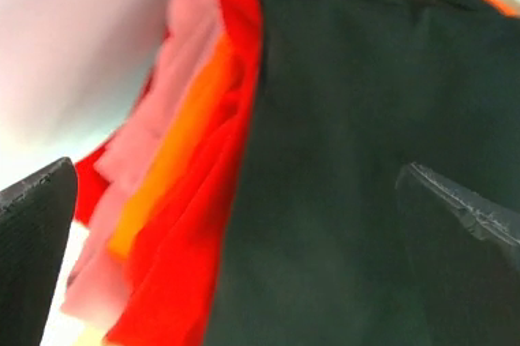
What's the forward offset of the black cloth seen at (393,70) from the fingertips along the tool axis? 5.2 centimeters
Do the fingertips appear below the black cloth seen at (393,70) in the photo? yes
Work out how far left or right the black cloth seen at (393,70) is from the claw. 5.4 centimeters right
